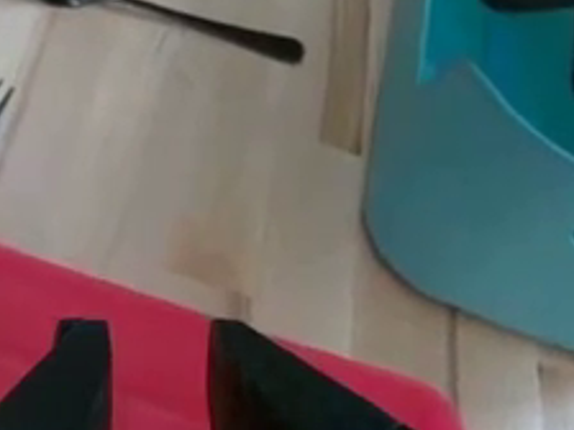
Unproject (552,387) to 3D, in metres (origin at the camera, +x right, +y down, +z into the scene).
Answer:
(0.112, 0.076, 0.396)

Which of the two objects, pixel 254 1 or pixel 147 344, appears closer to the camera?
pixel 147 344

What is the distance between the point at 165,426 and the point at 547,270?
0.155 m

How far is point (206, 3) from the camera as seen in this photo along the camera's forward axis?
0.454 m

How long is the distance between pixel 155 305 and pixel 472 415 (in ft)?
0.551

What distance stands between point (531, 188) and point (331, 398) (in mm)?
232

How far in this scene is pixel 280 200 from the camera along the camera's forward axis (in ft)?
1.303

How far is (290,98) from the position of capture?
437mm

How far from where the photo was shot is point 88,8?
16.48 inches

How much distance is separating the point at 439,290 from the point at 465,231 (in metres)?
0.048

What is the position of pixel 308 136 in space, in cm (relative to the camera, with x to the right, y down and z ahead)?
(0.9, -3.9, 42.6)

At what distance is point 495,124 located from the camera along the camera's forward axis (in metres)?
0.302

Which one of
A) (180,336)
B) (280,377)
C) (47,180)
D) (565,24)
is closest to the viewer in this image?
(280,377)

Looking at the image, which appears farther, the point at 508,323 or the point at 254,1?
the point at 254,1

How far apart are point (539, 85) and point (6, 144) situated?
0.308 meters

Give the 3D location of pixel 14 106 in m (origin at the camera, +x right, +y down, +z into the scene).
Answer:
(-0.124, -0.050, 0.367)

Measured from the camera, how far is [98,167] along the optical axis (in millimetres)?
367

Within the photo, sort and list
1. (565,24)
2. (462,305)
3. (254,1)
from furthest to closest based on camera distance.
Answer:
1. (565,24)
2. (254,1)
3. (462,305)

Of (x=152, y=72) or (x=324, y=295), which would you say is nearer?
(x=324, y=295)

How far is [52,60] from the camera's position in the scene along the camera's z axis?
391mm

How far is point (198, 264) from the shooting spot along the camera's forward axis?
359 mm

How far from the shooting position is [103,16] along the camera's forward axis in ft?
1.379
